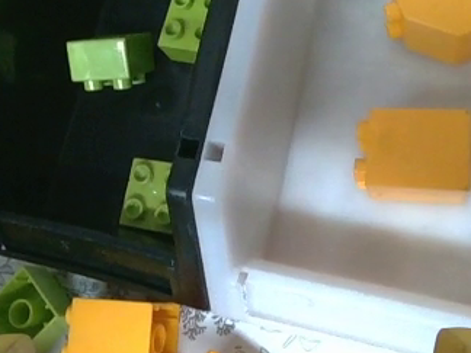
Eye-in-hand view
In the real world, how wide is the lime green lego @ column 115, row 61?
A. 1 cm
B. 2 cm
B. 2 cm
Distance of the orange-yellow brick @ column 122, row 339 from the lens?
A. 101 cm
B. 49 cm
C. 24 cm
C. 24 cm
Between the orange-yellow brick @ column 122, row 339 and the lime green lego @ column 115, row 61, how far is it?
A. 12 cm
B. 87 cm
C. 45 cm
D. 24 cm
A. 12 cm
